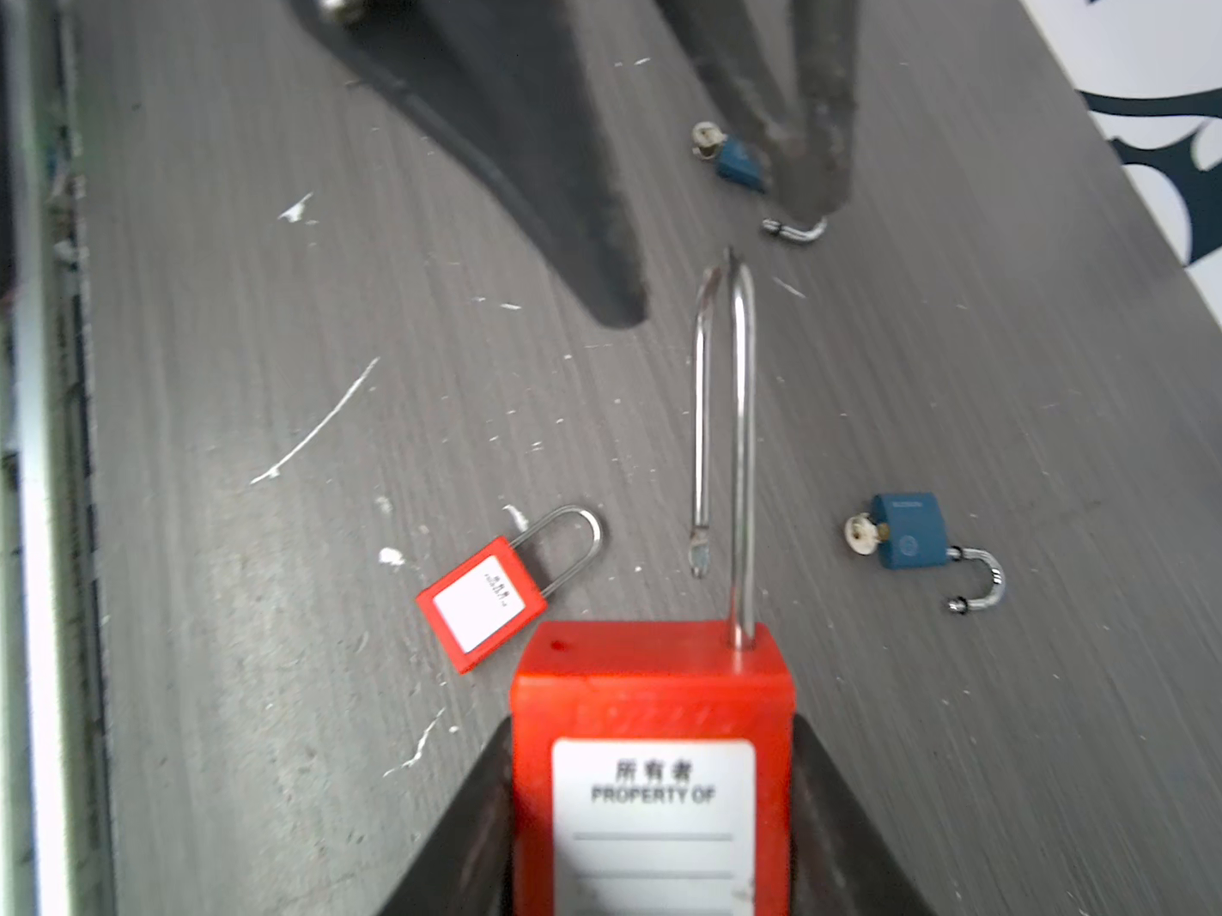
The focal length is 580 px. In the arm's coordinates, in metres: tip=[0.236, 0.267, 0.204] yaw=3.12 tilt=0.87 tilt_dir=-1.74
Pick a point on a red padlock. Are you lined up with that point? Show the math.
Red padlock: at (651, 711)
Spot straight below the gripper: (645, 741)
Error right in the image ≈ -0.003 m
Error up in the image ≈ 0.006 m
Image right, in the arm's axes = (cos(yaw), sin(yaw)) = (cos(3.12), sin(3.12)) = (-1.000, 0.022)
Image up, in the arm's axes = (-sin(yaw), cos(yaw)) = (-0.022, -1.000)
Move = error right · image right + error up · image up = -0.003 · (-1.000, 0.022) + 0.006 · (-0.022, -1.000) = (0.003, -0.006) m
New position = tip + move = (0.236, 0.267) + (0.003, -0.006) = (0.239, 0.261) m
Distance to move = √(0.003² + (-0.006)²) = 0.007 m
Lined up (within 0.02 m)? 0.007 < 0.02, so yes
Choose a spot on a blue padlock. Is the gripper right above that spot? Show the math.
Blue padlock: at (897, 528)
Spot straight below the gripper: (645, 741)
Error right in the image ≈ 0.171 m
Error up in the image ≈ 0.076 m
Image right, in the arm's axes = (cos(yaw), sin(yaw)) = (cos(3.12), sin(3.12)) = (-1.000, 0.022)
Image up, in the arm's axes = (-sin(yaw), cos(yaw)) = (-0.022, -1.000)
Move = error right · image right + error up · image up = 0.171 · (-1.000, 0.022) + 0.076 · (-0.022, -1.000) = (-0.173, -0.072) m
New position = tip + move = (0.236, 0.267) + (-0.173, -0.072) = (0.063, 0.195) m
Distance to move = √((-0.173)² + (-0.072)²) = 0.187 m
Lined up (within 0.02 m)? 0.187 ≥ 0.02, so no
